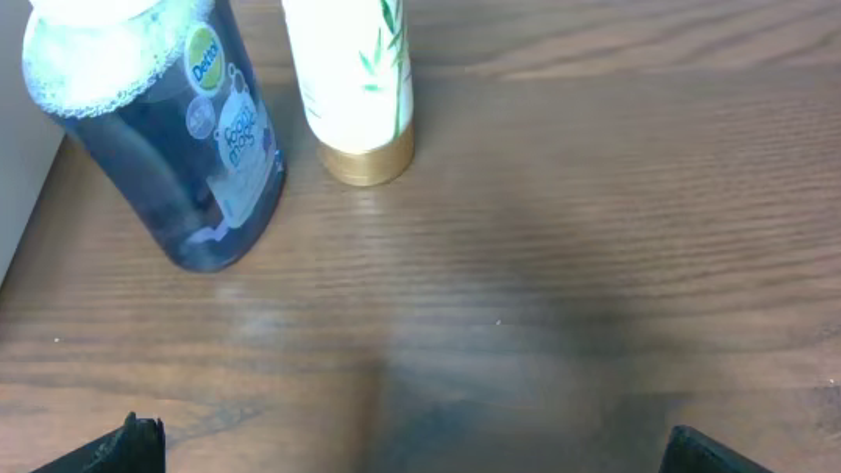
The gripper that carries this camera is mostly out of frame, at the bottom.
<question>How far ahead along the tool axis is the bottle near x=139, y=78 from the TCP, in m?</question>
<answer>0.090 m</answer>
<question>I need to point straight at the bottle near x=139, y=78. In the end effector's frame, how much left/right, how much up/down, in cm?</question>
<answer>left: 8.2 cm; up: 6.3 cm</answer>
